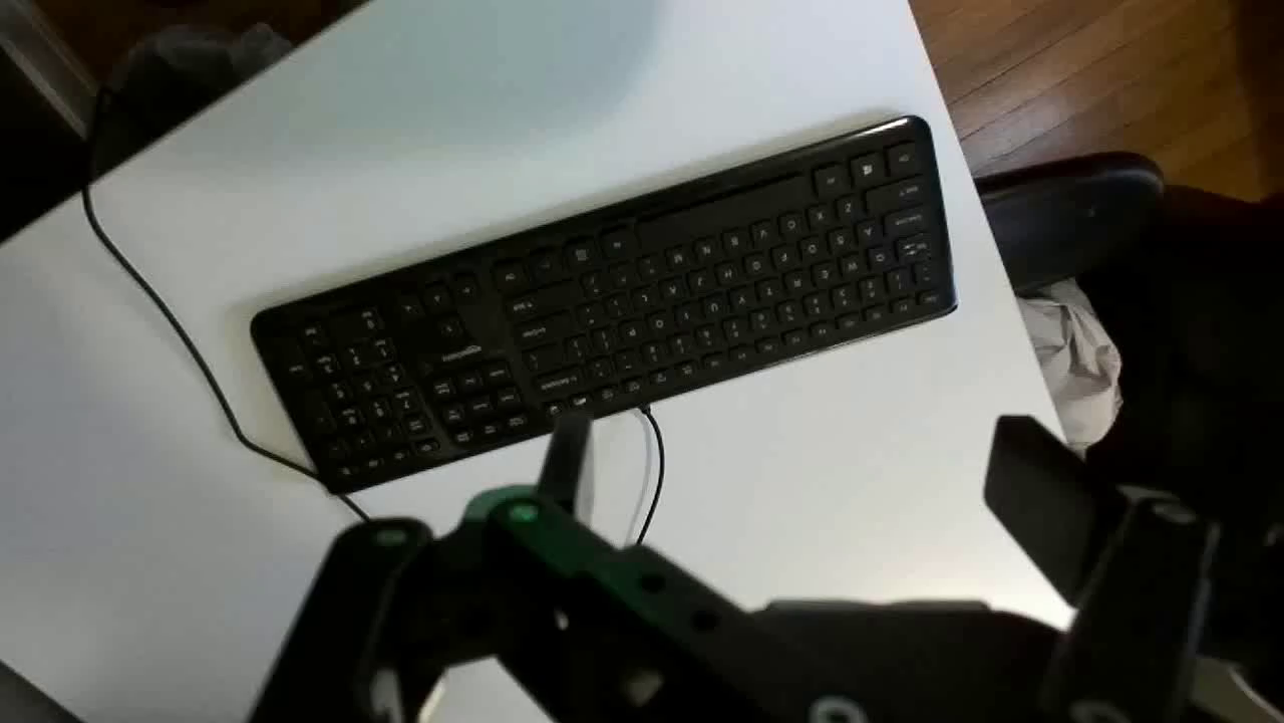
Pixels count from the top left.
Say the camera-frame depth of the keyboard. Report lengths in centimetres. 47.9
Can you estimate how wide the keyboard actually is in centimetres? 13.3
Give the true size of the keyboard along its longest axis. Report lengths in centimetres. 44.9
